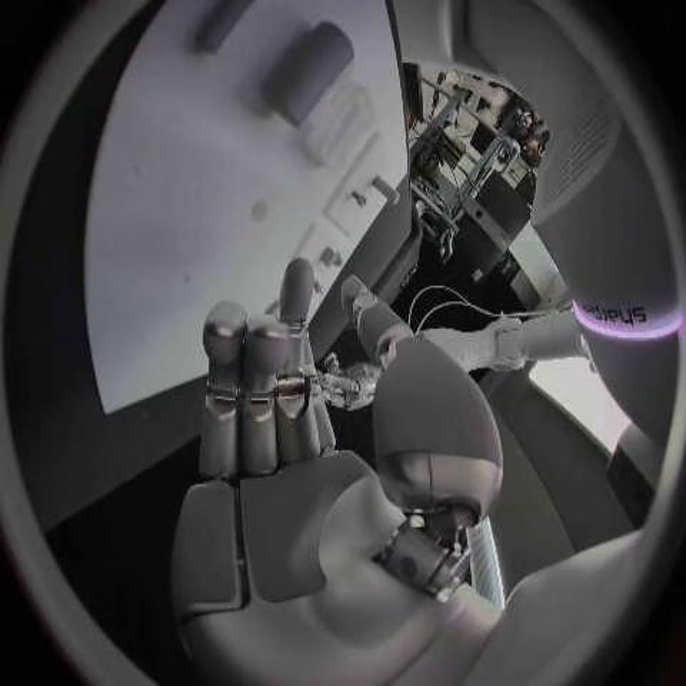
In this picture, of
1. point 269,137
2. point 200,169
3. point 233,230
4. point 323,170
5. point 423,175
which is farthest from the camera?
point 423,175

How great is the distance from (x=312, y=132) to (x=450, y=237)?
42.60 inches

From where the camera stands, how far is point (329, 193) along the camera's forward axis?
0.682 ft

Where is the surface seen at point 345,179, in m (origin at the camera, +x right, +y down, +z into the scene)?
(0.009, -0.163, 0.206)

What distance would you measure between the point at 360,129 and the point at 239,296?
0.670ft

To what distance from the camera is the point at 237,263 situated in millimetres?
164

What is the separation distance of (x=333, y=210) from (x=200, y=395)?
0.311 m

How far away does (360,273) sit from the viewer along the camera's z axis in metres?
0.525

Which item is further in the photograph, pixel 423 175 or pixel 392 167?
pixel 423 175

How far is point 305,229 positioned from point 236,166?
0.402 feet

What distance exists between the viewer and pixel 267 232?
173 millimetres

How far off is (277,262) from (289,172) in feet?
0.302

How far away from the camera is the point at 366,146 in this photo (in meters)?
0.188

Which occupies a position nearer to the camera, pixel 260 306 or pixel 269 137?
pixel 269 137

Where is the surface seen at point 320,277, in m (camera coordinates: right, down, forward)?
(-0.032, -0.095, 0.343)

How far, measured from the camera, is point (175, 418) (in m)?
0.233

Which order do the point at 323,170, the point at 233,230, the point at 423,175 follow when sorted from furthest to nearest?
the point at 423,175
the point at 323,170
the point at 233,230

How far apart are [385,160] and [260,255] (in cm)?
21.6

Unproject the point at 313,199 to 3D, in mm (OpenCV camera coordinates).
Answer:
(-28, -131, 196)

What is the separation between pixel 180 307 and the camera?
5.29 inches

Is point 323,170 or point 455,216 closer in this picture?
point 323,170

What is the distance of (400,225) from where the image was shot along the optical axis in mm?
528

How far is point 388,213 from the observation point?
39.4 centimetres
